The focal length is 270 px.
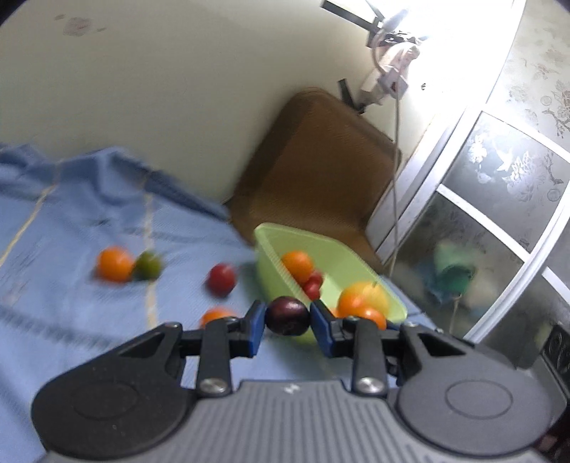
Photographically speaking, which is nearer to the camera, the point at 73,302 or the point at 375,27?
the point at 73,302

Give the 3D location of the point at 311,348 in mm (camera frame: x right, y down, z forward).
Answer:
(20, 106, 254)

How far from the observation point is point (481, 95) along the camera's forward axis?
49.8 centimetres

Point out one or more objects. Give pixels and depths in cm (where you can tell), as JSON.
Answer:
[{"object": "glass-panelled door", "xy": [498, 199]}, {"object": "green fruit", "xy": [148, 265], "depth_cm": 21.2}, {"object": "dark purple plum", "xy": [288, 316], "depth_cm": 14.1}, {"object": "red fruit", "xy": [222, 279], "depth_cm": 25.2}, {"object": "yellow fruit", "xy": [370, 296], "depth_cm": 29.0}, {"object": "hanging cable", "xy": [394, 178]}]

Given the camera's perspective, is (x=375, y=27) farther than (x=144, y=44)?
Yes

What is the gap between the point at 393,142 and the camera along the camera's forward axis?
54.3cm

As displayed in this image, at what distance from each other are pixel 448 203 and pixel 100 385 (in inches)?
28.28

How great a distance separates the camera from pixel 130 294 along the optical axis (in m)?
0.193

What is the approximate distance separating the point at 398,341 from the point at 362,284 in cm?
21.9

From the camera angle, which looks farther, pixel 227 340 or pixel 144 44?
pixel 144 44

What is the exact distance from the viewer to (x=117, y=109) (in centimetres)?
27.1

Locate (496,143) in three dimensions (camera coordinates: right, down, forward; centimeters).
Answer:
(52.0, -25.6, 48.7)

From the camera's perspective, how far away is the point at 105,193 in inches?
10.92

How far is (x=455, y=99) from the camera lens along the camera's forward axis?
54.1cm

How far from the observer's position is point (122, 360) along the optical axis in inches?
2.41

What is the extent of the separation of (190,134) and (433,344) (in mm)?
395

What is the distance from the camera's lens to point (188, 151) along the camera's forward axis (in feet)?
1.210

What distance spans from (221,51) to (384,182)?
46.8cm
